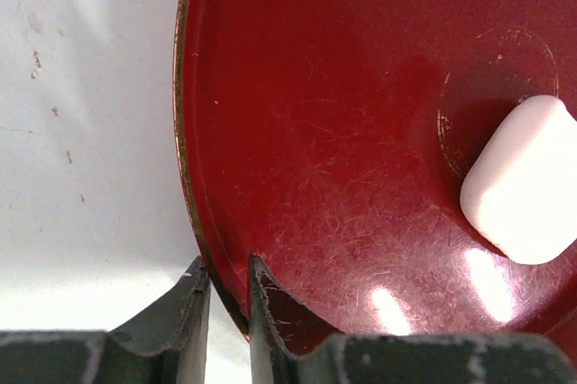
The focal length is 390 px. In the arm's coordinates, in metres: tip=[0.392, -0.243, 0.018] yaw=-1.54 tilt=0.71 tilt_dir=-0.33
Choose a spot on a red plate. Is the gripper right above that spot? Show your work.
Red plate: pixel (346, 98)
Going straight down, the gripper lands at: (229, 266)
Error right in the image ≈ 0.048 m
Error up in the image ≈ 0.063 m
Image right, in the arm's axes = (cos(yaw), sin(yaw)) = (cos(-1.54), sin(-1.54)) = (0.031, -1.000)
Image up, in the arm's axes = (-sin(yaw), cos(yaw)) = (1.000, 0.031)
Move = error right * image right + error up * image up = 0.048 * (0.031, -1.000) + 0.063 * (1.000, 0.031) = (0.064, -0.046) m
Target = tip + move = (0.392, -0.243) + (0.064, -0.046) = (0.456, -0.289) m
Length of the move = sqrt(0.064^2 + (-0.046)^2) = 0.079 m
Lined up (within 0.02 m)? 0.079 >= 0.02, so no
